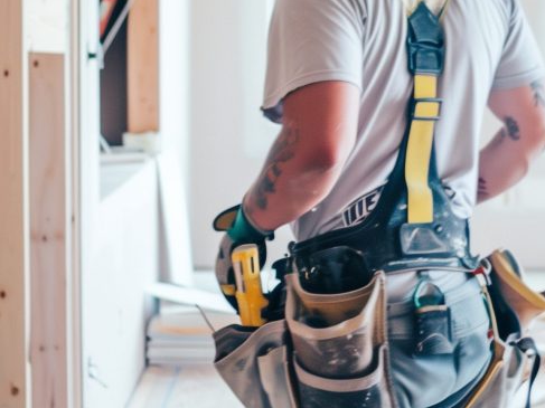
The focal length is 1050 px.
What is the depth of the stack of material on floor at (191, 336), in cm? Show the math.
Edges: (148, 322), (237, 322)
Actual span ≈ 36.6 cm
Span in the image = 237 − 148 = 89 px
Distance = focal length × actual span ÷ span in the image = 1050 × 36.6 ÷ 89 = 431.8 cm
